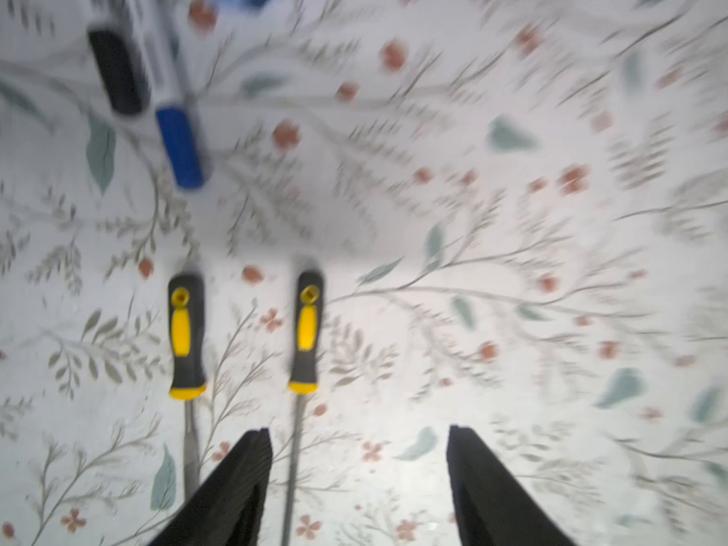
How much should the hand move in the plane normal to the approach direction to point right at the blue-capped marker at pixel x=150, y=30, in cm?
Left: 9.9 cm and up: 11.7 cm.
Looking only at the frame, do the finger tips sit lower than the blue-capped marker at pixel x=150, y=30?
Yes.
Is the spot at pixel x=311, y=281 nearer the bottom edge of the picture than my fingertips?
No.
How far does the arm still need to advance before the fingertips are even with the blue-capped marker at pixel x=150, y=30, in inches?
About 4.7 in.
